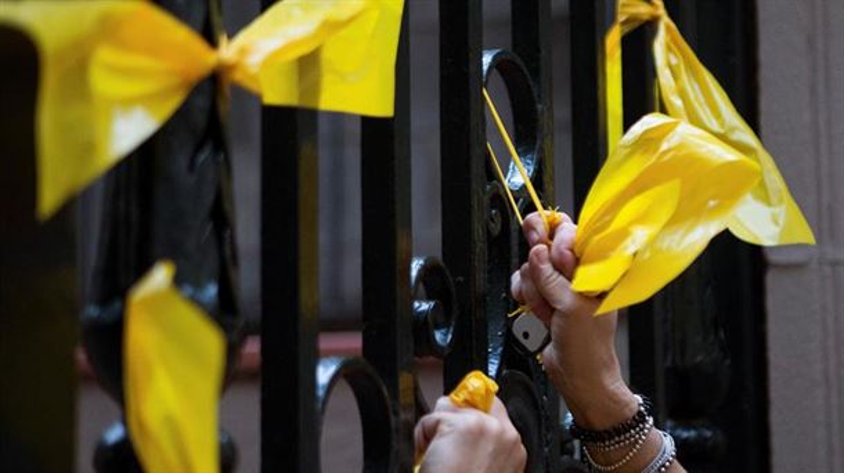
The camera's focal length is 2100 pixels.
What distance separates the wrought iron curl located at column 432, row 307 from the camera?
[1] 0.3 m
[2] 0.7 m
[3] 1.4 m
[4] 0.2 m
[3]
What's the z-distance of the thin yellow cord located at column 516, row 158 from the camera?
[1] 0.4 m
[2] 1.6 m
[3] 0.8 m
[2]
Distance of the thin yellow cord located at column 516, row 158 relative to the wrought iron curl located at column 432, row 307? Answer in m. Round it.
0.2 m
